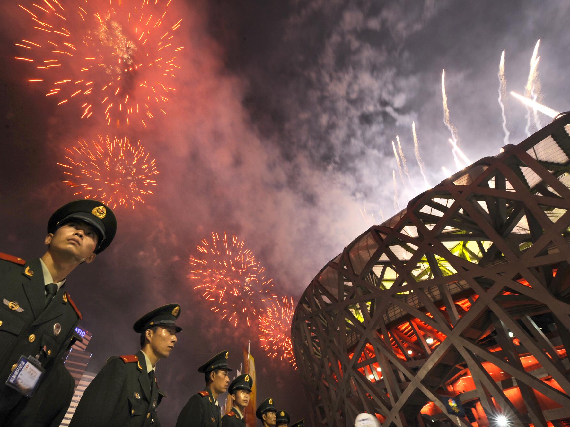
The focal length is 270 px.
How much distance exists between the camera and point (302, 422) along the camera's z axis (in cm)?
991

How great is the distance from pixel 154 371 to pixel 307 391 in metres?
20.1

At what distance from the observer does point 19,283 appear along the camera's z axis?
6.44ft

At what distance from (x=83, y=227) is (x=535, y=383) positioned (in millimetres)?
10720

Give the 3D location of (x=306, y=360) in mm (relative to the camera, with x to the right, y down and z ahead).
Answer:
(1476, 10597, 19732)

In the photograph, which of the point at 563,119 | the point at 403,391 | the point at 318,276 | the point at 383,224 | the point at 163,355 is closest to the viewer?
the point at 163,355

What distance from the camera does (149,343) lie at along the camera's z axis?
11.7 feet

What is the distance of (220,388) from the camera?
17.3 ft

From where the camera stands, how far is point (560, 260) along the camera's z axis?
7.14 metres

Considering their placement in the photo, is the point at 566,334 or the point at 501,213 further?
the point at 501,213

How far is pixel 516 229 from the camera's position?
47.5 ft

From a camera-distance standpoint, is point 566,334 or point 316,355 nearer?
point 566,334

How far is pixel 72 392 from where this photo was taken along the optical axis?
241 cm

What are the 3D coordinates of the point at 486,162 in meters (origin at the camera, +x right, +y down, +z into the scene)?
(6.92, -1.74, 9.76)

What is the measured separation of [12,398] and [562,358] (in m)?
16.1

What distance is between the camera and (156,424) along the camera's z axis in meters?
3.36

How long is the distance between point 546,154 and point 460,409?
30.2 ft

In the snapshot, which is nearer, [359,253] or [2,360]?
[2,360]

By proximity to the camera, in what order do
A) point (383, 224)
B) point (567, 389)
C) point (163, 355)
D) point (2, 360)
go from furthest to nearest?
point (383, 224) → point (567, 389) → point (163, 355) → point (2, 360)

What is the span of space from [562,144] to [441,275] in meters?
5.56

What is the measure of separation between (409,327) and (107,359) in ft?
68.7

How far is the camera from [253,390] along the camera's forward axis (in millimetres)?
31345

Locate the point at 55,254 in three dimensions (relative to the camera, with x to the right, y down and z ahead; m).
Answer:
(-2.02, 0.36, 2.31)
